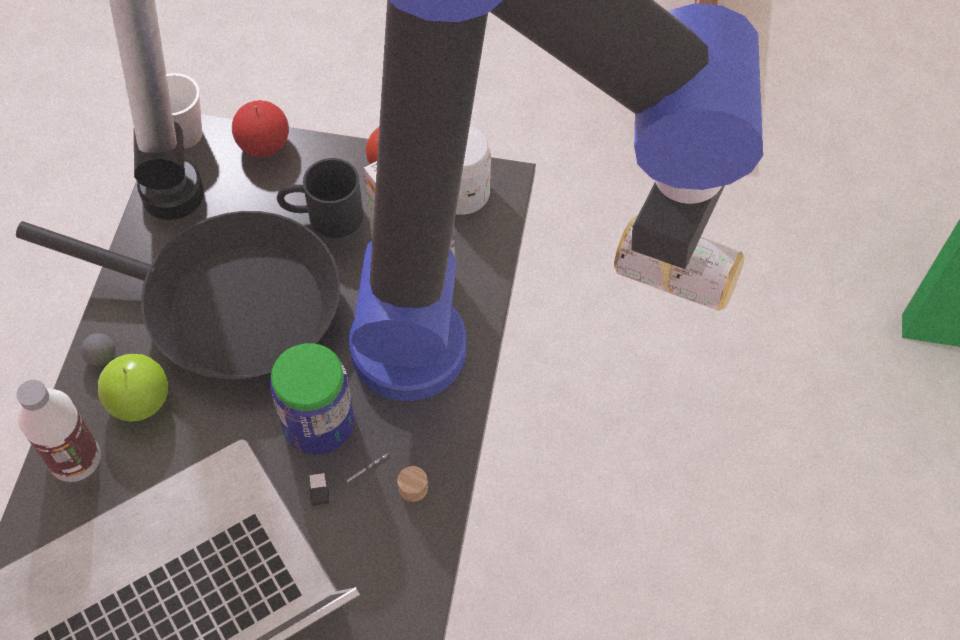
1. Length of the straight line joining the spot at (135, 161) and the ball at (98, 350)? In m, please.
0.24 metres
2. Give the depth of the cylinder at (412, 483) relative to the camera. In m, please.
1.38 metres
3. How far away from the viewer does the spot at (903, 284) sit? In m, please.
2.62 metres
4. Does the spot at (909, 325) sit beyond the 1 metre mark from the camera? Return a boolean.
true
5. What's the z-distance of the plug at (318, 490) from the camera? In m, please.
1.39 metres
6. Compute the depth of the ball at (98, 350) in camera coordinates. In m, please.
1.45 metres
